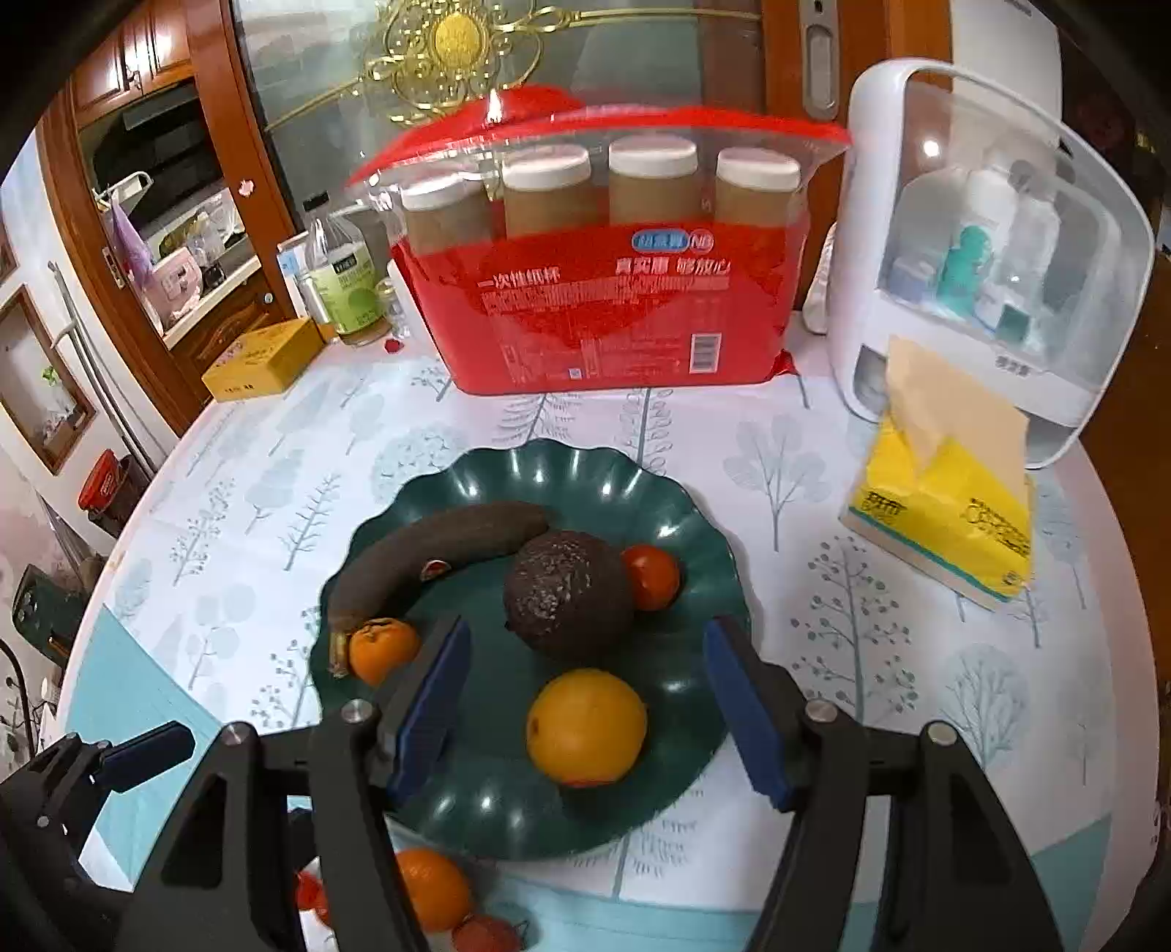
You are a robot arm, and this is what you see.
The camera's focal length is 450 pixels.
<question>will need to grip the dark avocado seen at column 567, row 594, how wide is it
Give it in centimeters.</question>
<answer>It measures about 6.1 centimeters.</answer>
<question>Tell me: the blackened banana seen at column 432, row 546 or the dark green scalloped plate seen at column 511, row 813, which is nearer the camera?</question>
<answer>Going with the dark green scalloped plate.</answer>
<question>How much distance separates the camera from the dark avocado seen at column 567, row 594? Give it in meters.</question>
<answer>Its depth is about 0.186 meters.</answer>
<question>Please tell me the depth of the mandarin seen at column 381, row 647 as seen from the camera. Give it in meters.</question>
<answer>0.202 meters from the camera.</answer>
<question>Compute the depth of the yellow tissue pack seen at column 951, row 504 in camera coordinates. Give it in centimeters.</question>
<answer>Approximately 18.9 centimeters.</answer>
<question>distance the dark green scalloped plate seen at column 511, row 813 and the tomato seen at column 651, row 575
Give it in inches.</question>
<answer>The distance is about 5.3 inches.</answer>
